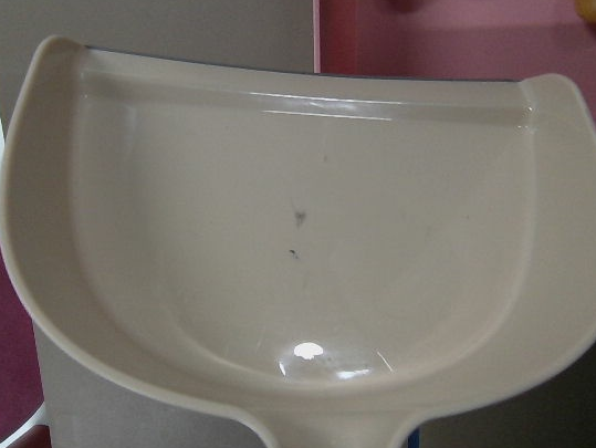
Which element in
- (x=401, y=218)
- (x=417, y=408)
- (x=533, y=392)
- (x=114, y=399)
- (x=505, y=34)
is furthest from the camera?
(x=114, y=399)

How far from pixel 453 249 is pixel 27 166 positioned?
180 millimetres

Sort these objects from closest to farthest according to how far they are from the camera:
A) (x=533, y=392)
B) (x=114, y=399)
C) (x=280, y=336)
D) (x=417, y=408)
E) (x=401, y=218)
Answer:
(x=417, y=408) → (x=280, y=336) → (x=401, y=218) → (x=533, y=392) → (x=114, y=399)

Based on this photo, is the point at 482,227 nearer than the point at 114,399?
Yes

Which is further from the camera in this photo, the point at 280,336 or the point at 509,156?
the point at 509,156

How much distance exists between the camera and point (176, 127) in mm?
237

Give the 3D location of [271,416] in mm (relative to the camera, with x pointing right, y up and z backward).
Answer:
(-7, -54, -144)

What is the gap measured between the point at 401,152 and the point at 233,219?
0.272 ft

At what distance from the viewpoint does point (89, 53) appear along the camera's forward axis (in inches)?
9.11

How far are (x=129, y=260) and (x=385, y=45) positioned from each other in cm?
27.9

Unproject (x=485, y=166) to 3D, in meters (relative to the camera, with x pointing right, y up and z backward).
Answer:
(0.086, 0.026, -0.238)

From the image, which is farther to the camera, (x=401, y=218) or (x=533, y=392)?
(x=533, y=392)

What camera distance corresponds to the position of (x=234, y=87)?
0.783 feet

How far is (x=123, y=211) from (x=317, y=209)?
0.278 feet

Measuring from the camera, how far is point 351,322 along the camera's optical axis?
21.2cm

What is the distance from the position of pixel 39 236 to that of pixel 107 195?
0.038m

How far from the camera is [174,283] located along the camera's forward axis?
0.701 ft

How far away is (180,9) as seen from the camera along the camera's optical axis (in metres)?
0.439

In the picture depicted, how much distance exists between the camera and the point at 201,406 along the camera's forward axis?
14.8 centimetres

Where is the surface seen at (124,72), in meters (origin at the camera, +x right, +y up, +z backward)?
(-0.079, 0.069, -0.234)

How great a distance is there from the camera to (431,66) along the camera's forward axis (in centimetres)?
39.5

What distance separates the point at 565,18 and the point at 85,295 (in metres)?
0.365

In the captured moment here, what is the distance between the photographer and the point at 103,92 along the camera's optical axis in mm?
235
